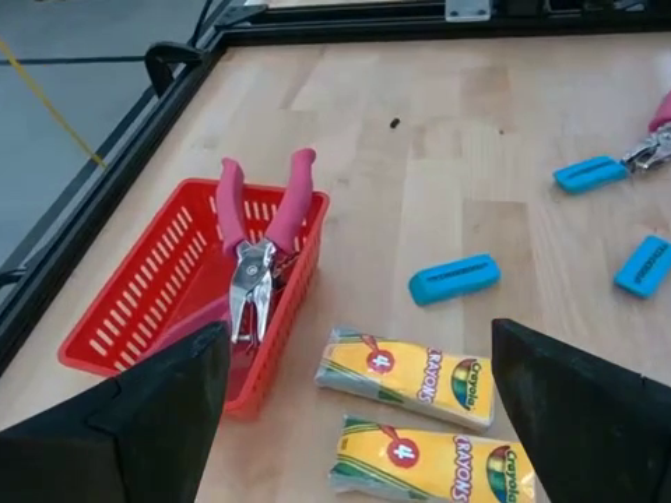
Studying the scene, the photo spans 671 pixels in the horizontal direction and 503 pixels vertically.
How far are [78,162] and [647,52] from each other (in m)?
2.100

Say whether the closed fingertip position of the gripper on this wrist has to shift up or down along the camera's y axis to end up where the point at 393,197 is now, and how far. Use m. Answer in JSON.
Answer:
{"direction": "up", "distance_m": 0.064}

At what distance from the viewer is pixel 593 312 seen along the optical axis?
0.284 meters

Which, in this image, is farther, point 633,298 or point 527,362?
point 633,298

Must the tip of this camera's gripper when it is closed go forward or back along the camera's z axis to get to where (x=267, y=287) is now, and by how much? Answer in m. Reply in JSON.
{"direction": "forward", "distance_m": 0.142}

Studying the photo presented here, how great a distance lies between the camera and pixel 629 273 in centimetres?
28.8

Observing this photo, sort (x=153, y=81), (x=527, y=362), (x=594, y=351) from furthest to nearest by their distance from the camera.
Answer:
(x=153, y=81) > (x=594, y=351) > (x=527, y=362)

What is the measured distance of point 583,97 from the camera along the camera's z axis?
43.7 cm

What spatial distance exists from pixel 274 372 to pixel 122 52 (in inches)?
119.94

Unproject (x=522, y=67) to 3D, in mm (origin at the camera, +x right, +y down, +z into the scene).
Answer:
(196, -193, 484)

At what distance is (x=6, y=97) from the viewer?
8.212 ft

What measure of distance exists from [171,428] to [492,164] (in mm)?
365

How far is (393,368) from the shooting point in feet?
0.813

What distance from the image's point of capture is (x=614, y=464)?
0.070m

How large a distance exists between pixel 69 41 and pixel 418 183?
344.2cm

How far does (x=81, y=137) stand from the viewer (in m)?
2.098

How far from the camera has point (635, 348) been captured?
0.870 ft

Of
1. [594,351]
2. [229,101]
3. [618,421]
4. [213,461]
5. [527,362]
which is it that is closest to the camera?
[618,421]

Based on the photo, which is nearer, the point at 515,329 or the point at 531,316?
the point at 515,329

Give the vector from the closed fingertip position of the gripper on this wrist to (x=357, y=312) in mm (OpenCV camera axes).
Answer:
(9, 20, 190)

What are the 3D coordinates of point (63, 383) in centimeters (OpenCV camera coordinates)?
(-17.7, 8.6, 28.4)

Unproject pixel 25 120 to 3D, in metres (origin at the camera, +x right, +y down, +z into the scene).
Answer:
(-1.623, -0.685, 2.290)

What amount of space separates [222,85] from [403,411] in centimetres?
42.9

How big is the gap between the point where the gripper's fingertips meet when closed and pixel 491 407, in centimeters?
15.6

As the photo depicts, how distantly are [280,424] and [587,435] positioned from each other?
0.205 meters

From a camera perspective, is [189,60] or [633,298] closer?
[633,298]

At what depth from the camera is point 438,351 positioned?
0.253 metres
